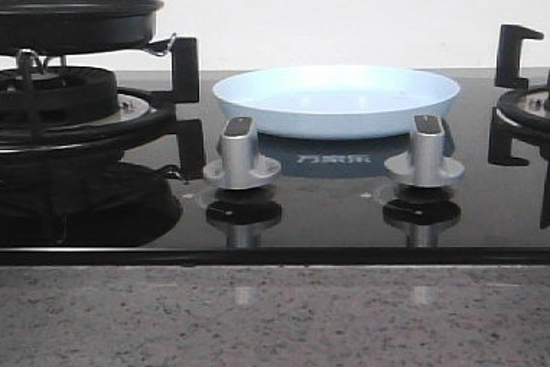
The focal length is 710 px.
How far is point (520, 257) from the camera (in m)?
0.310
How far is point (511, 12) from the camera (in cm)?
76.2
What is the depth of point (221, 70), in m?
0.790
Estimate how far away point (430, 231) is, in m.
0.359
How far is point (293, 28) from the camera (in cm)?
77.2
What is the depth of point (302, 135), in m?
0.464
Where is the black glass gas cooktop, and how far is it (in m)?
(332, 203), 0.848 m
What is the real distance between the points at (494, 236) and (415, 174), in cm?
52.8
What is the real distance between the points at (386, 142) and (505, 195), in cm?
40.3
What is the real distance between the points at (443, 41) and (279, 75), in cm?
25.0
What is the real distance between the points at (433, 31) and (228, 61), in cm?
22.7
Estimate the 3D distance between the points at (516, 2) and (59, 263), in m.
0.619
